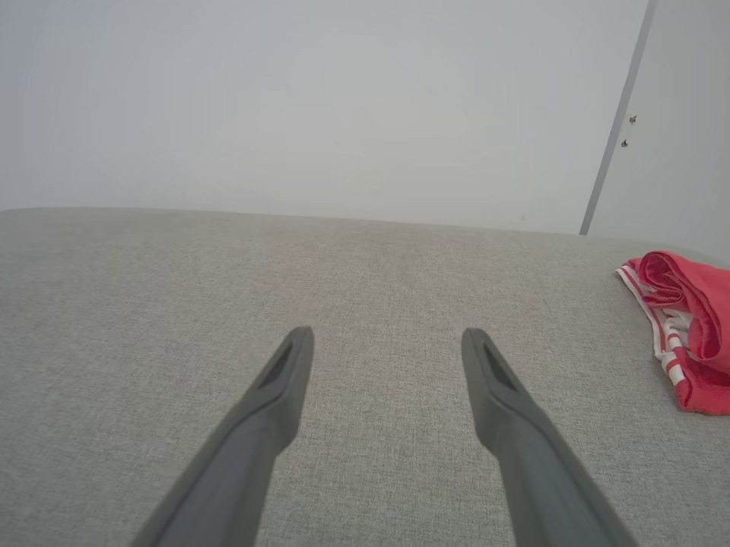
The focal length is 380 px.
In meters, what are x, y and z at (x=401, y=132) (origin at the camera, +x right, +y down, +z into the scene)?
(0.059, -0.230, 0.611)

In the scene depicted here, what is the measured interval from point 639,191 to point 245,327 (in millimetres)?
713

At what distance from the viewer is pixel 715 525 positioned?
160 mm

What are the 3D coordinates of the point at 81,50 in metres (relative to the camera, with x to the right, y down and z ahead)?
(-0.466, -0.368, 0.616)

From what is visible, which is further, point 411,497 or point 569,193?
point 569,193

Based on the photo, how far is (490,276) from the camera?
1.102 ft

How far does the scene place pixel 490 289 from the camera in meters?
0.317

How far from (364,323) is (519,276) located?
6.19 inches

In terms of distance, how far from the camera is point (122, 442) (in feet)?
0.679

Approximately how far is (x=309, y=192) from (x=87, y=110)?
415mm

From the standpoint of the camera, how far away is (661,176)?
2.070ft

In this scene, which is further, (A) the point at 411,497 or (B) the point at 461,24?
(B) the point at 461,24

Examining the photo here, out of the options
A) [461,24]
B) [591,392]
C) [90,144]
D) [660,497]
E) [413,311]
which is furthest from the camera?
[90,144]

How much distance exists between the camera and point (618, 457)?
0.190 metres

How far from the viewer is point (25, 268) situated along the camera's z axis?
0.363 m

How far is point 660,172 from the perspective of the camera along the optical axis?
2.060ft

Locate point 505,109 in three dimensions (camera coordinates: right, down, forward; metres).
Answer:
(0.219, -0.255, 0.574)

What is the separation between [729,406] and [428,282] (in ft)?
0.698

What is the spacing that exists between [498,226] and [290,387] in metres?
0.638

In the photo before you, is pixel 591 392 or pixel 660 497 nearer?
pixel 660 497

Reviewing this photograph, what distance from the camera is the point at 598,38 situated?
0.515 m

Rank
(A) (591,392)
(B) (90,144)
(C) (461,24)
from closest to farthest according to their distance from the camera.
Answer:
(A) (591,392) → (C) (461,24) → (B) (90,144)

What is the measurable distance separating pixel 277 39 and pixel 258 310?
0.475 meters
